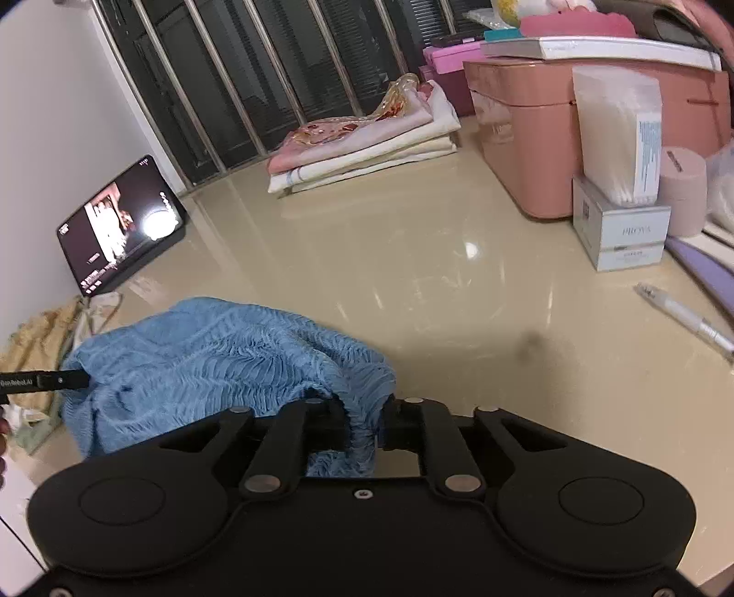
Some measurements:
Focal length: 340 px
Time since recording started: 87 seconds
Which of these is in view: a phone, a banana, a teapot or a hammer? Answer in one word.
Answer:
phone
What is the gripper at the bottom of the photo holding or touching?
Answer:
a blue textured cloth
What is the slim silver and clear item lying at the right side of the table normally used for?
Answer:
writing
Given the white carton at (619, 234) and the pink box at (527, 137), return the one farther from the camera.
Answer:
the pink box
Can you tell if the spot at pixel (344, 39) is closer to the camera than the spot at pixel (352, 258)?
Answer:
nope
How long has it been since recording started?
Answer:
87 seconds
